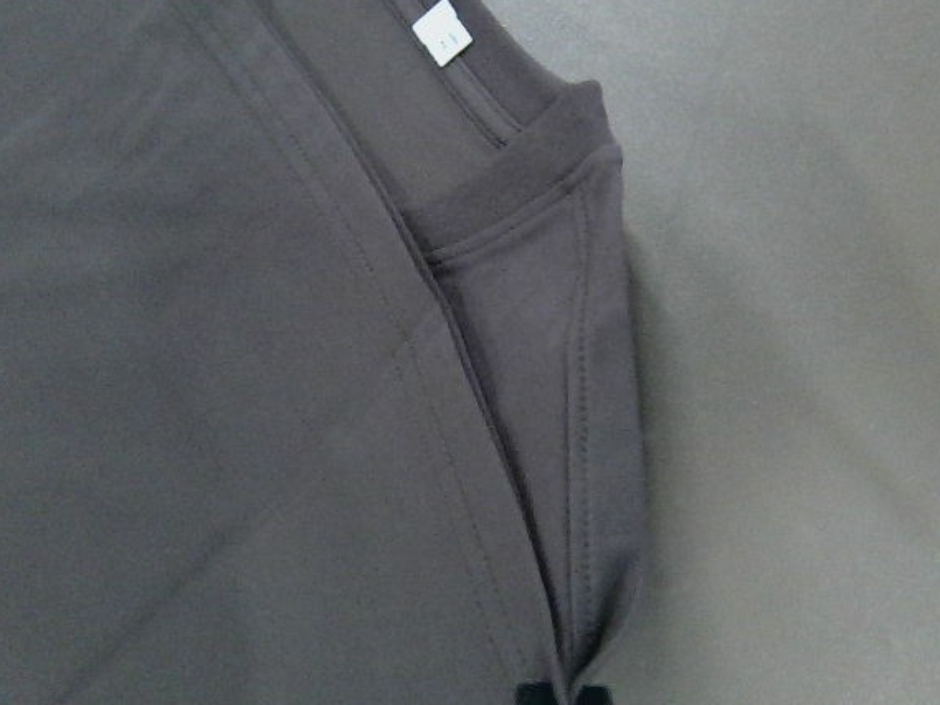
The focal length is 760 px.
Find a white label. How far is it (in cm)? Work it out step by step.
Position in the image: (440, 32)
Opposite edges: (425, 45), (458, 20)
Apparent size = √((458 - 425)² + (45 - 20)²) = 41 px
Real size ≈ 1.3 cm
Distance from the camera = focal length × real size / apparent size = 760 × 1.3 / 41 = 24.1 cm
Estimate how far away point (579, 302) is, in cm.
21.9
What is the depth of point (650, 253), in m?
0.226
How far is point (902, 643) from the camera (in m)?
0.210
